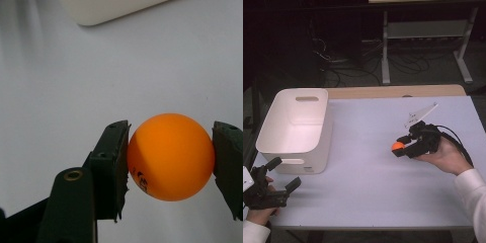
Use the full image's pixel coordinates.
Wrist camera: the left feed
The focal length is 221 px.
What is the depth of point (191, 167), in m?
0.075
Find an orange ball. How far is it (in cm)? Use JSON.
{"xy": [170, 155], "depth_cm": 7.3}
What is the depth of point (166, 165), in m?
0.073
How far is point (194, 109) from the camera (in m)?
0.228
